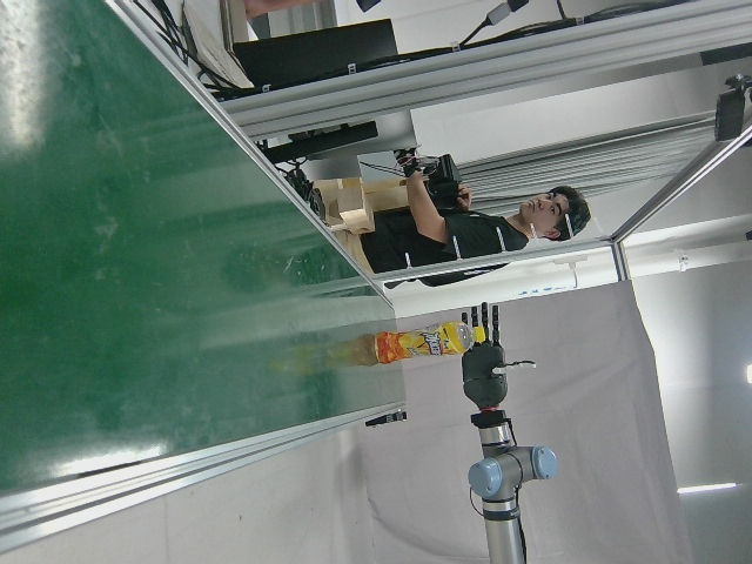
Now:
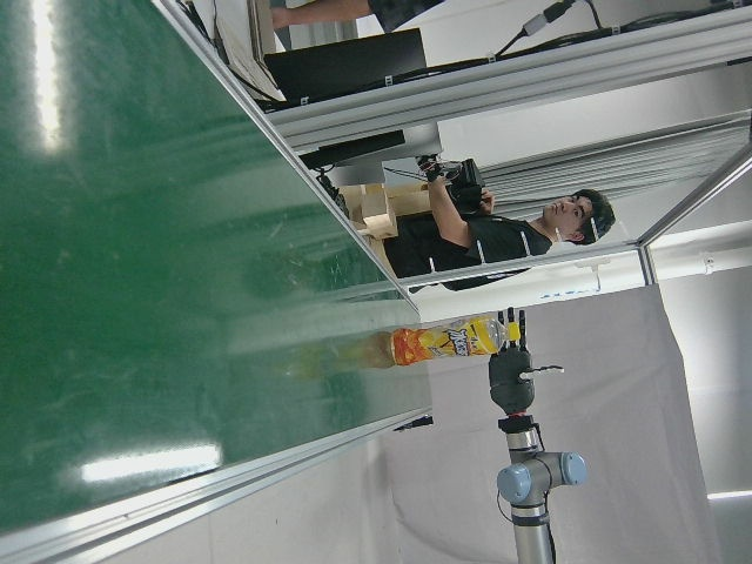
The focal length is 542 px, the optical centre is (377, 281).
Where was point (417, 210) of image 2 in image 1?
[395, 206]
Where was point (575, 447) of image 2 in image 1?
[548, 441]
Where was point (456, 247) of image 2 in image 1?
[433, 242]
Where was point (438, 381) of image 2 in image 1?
[413, 376]
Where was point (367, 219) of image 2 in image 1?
[343, 213]
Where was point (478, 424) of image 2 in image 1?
[452, 420]
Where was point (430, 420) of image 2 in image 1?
[404, 415]
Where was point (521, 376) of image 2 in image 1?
[493, 371]
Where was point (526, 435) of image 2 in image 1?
[499, 430]
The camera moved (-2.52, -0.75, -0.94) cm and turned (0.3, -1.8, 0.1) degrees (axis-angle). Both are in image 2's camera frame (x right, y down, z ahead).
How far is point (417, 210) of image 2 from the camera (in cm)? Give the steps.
In image 1: (395, 206)
Lens distortion: small
With the camera's turn undone = (395, 206) rotated by (-0.3, 1.8, -0.1) degrees = (412, 209)
Parallax in x = 412 - 417 = -5 px, too small to triangulate
Depth by eye ≈ 233.3 cm
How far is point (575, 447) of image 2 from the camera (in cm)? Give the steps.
In image 1: (548, 441)
Lens distortion: small
With the camera's turn undone = (548, 441) rotated by (-0.3, 1.8, -0.1) degrees = (567, 445)
Parallax in x = 567 - 575 = -8 px, too small to triangulate
Depth by eye ≈ 163.8 cm
